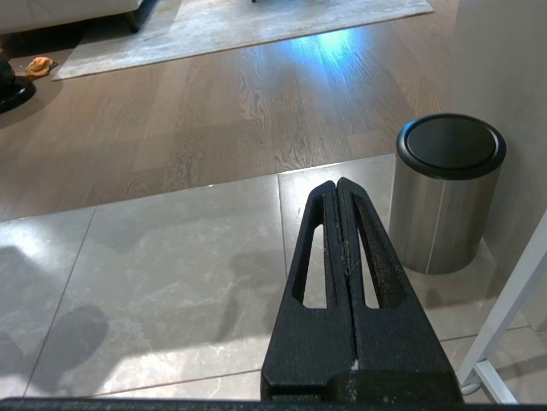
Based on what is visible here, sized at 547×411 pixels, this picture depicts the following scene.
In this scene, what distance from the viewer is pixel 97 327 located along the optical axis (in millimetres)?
902

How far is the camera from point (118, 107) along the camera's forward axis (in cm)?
158.7

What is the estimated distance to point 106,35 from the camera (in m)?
2.13

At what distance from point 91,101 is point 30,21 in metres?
0.82

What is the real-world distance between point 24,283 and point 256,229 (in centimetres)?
63.8

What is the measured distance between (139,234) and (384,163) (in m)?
0.74

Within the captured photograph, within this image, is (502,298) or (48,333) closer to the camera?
(502,298)

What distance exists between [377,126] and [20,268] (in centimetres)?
113.7

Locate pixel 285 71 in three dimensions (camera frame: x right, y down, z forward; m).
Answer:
(0.057, -0.562, 1.540)

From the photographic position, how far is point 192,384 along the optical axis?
763 millimetres

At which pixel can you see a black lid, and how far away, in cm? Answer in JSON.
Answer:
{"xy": [452, 145], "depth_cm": 66.9}

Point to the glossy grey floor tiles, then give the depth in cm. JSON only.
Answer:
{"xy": [168, 268], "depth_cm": 97.7}

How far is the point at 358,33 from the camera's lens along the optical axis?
165.0cm

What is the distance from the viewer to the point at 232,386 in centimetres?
74.1

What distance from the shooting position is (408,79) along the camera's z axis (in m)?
1.34

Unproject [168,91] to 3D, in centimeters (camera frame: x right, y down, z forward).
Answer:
(-43.5, -48.2, 160.2)

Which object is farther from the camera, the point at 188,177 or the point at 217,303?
the point at 188,177

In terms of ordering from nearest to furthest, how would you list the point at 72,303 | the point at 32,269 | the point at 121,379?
the point at 121,379 < the point at 72,303 < the point at 32,269

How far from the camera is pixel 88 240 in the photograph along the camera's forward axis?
1.10 metres
